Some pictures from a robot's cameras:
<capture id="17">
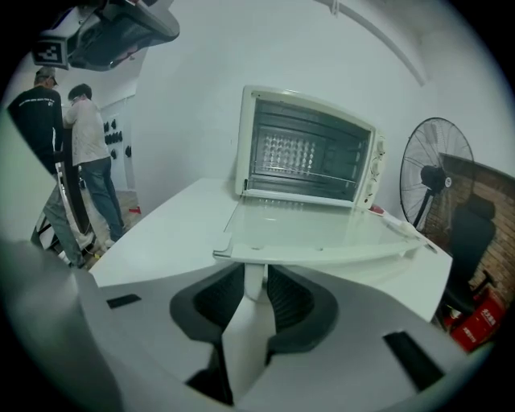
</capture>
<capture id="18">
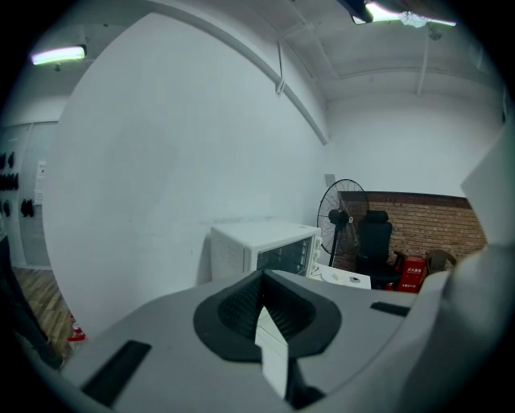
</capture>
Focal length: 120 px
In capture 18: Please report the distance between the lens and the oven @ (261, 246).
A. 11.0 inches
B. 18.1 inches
A. 11.0 inches
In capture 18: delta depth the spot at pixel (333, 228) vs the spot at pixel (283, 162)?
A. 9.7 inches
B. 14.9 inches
B. 14.9 inches
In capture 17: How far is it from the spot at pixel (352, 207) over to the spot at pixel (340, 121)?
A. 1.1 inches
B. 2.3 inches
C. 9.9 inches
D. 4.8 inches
C. 9.9 inches
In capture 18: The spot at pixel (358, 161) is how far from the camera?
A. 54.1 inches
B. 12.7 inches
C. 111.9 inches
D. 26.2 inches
A. 54.1 inches
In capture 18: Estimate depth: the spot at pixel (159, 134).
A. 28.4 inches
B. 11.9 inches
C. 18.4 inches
B. 11.9 inches
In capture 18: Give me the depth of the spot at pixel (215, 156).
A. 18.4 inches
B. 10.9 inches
A. 18.4 inches
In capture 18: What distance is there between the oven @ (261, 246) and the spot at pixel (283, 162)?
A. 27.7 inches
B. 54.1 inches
A. 27.7 inches
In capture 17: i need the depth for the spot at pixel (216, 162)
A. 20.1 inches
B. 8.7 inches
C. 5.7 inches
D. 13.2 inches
A. 20.1 inches
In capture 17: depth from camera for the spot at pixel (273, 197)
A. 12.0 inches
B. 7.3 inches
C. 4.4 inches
A. 12.0 inches
